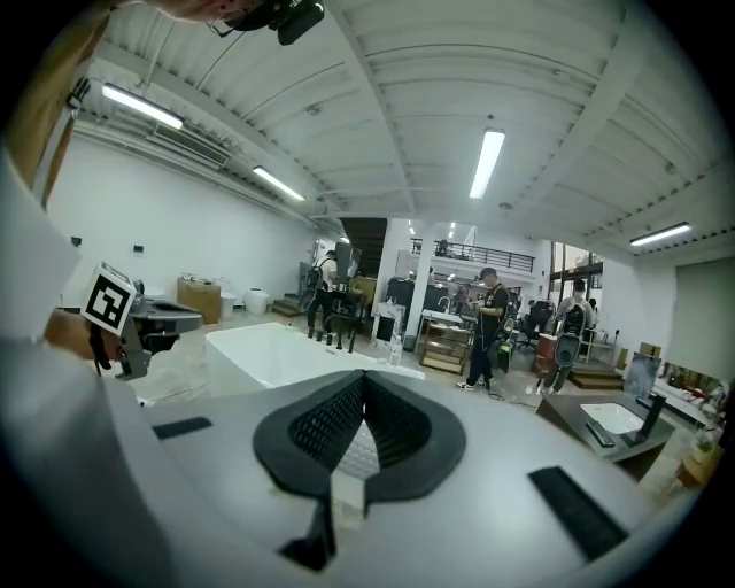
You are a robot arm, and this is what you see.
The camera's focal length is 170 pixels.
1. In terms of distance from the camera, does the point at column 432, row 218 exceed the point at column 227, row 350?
yes
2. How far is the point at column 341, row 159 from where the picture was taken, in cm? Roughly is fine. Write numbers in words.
two hundred nineteen centimetres
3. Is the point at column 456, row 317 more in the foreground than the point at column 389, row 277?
yes
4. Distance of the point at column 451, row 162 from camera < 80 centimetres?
no
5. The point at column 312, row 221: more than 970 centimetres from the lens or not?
no
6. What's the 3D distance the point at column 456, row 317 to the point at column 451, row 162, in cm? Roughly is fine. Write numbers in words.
two hundred forty-one centimetres
